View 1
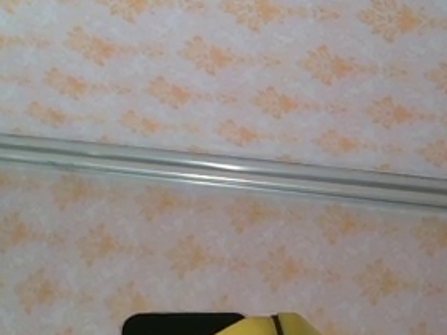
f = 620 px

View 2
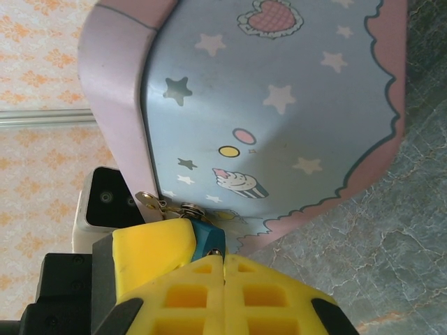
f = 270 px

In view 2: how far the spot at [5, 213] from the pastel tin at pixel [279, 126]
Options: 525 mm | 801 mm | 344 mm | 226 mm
801 mm
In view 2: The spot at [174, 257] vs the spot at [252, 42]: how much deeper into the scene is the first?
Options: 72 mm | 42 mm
42 mm
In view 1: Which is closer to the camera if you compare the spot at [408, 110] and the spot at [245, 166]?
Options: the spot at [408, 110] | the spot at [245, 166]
the spot at [408, 110]
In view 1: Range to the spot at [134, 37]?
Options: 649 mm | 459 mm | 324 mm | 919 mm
649 mm
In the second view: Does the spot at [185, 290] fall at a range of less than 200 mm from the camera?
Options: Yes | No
Yes
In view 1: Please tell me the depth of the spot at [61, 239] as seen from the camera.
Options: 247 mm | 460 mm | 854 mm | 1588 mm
854 mm
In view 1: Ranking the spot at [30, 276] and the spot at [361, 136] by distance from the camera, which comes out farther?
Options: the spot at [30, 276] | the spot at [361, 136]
the spot at [30, 276]
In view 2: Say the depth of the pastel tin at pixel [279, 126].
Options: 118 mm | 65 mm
65 mm
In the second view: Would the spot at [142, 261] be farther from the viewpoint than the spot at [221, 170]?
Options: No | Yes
Yes
